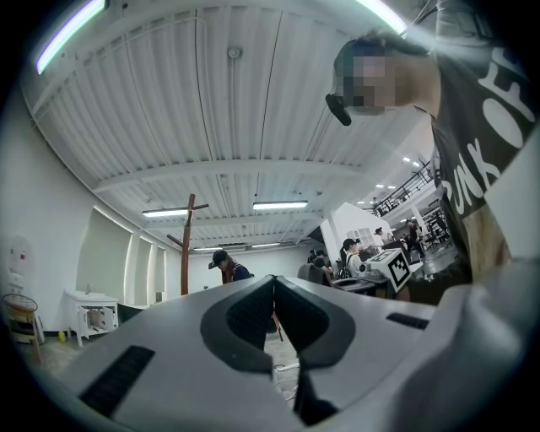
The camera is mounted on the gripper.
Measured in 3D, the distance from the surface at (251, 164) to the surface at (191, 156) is ninety-five centimetres.
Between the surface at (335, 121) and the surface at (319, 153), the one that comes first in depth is the surface at (335, 121).
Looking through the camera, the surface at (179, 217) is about three hundred ten centimetres away.
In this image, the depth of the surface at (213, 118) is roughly one hundred twenty-five centimetres.
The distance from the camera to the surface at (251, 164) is one hundred eighty-seven centimetres.
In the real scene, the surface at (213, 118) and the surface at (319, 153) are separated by one hundred seventy-two centimetres, point to point.
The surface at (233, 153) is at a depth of one hundred seventy-seven centimetres.
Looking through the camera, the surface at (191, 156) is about one hundred sixty-four centimetres away.
